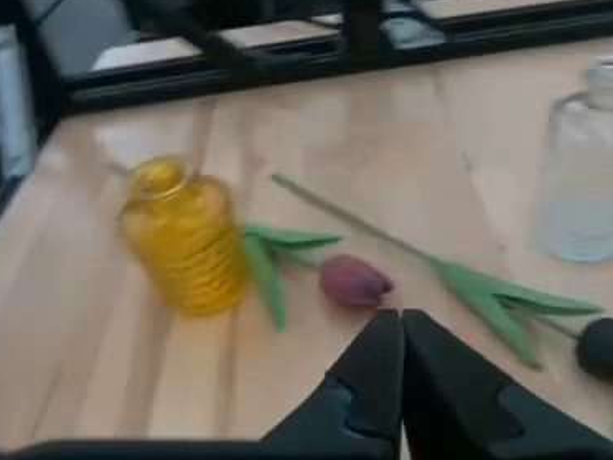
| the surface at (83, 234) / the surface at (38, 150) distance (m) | 0.176 |
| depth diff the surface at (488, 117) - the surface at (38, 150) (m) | -0.094 |
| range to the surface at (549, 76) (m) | 0.523 |
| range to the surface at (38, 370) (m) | 0.361 |
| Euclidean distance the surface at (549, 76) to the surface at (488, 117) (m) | 0.100 |
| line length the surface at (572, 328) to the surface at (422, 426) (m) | 0.264 |
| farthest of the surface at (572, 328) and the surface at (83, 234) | surface at (83, 234) |
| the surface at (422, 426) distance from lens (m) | 0.083 |
